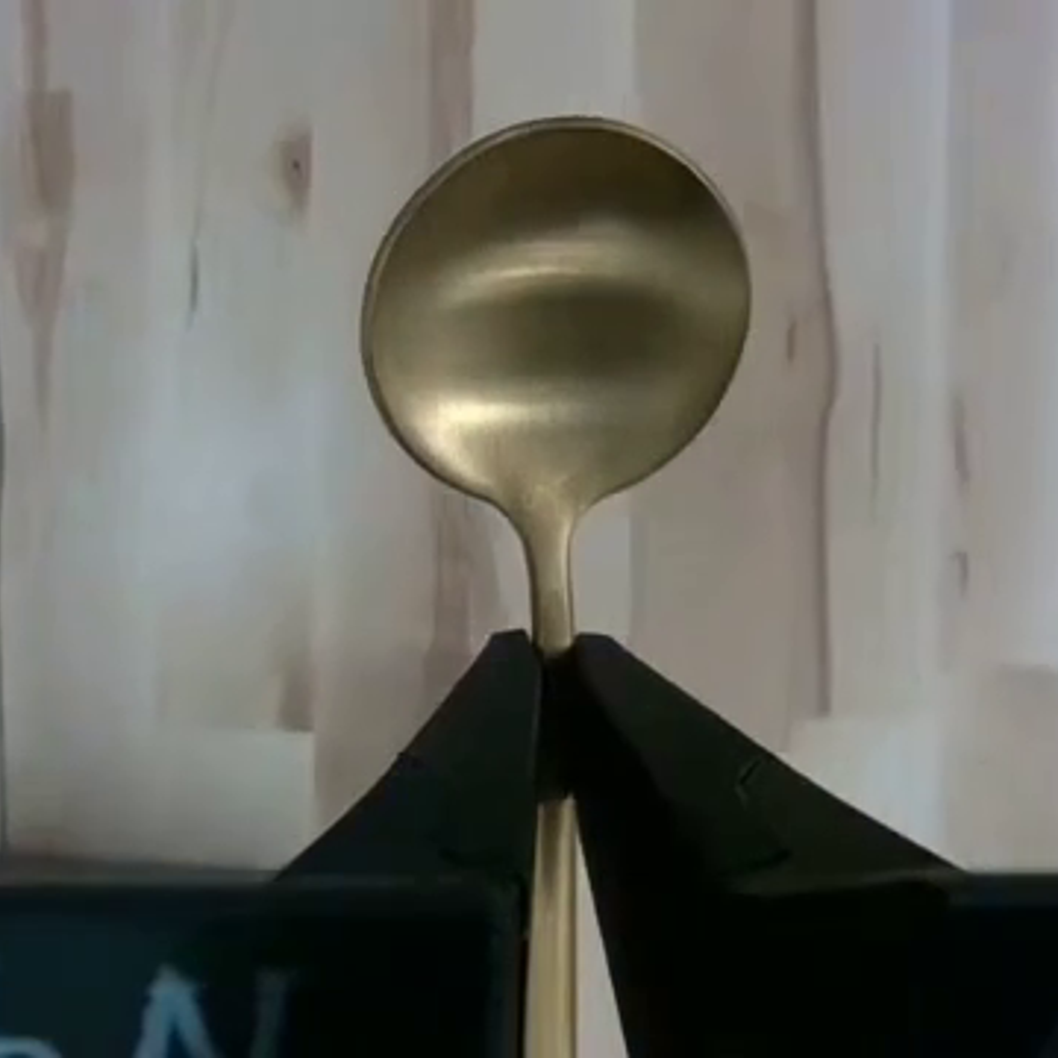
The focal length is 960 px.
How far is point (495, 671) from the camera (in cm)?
9.3
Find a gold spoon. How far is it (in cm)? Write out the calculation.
Position in the image: (559, 292)
Opposite edges: (452, 482), (661, 142)
Apparent size = √((661 - 452)² + (482 - 142)²) = 399 px
Actual size ≈ 4.0 cm
Distance from the camera = focal length · actual size / apparent size = 960 · 4.0 / 399 = 9.6 cm
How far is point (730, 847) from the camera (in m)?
0.062
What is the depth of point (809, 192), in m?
0.262
